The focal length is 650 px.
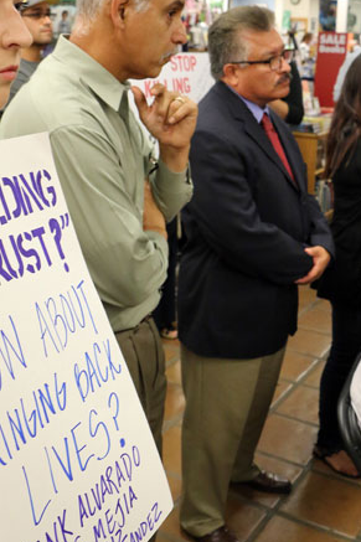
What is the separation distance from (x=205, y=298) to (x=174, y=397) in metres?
1.27

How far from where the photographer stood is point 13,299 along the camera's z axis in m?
0.85

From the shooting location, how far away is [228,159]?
2096 millimetres

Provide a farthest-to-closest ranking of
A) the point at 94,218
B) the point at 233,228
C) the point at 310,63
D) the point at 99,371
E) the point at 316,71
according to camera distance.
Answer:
the point at 310,63
the point at 316,71
the point at 233,228
the point at 94,218
the point at 99,371

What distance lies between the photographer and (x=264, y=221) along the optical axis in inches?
88.8

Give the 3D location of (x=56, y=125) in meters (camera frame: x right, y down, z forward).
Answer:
(-0.26, -0.31, 1.38)

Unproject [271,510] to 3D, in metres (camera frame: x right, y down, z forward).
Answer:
(0.36, 0.97, 2.64)

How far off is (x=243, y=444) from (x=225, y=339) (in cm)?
64

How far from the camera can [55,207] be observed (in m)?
0.95

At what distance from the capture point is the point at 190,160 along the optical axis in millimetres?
2137

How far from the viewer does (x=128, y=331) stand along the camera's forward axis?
1.66 meters

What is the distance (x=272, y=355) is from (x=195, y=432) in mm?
399

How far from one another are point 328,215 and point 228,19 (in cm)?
122

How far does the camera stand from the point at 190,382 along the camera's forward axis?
7.83ft

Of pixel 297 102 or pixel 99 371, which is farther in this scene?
pixel 297 102

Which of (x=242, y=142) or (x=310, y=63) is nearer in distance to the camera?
(x=242, y=142)

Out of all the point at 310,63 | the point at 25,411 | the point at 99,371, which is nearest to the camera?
the point at 25,411

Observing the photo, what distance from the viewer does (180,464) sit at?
2901 millimetres

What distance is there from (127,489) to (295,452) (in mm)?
2164

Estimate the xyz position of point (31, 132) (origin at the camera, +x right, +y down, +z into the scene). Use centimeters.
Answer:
(-32, -30, 139)

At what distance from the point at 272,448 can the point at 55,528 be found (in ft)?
7.58

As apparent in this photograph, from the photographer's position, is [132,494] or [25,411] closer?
[25,411]

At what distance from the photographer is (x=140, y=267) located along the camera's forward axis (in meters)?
1.44
